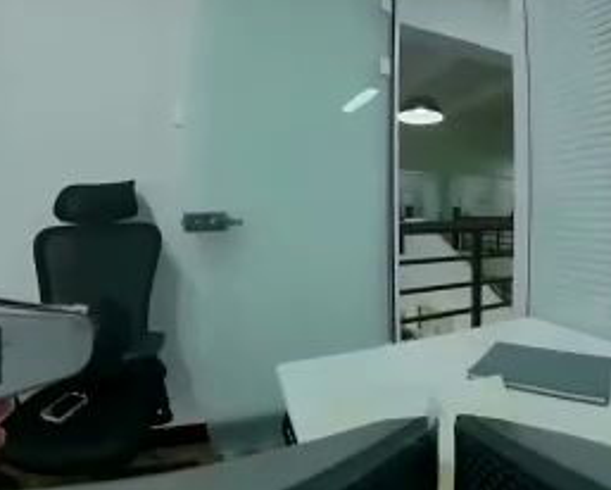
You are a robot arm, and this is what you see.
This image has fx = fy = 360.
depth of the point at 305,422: 1.5 feet.
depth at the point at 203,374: 5.3 feet.
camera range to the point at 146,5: 4.7 feet.
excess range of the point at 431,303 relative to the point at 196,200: 2.1 feet.
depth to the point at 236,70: 5.0 feet.
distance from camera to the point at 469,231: 7.0 feet.
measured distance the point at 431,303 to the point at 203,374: 4.6 feet.
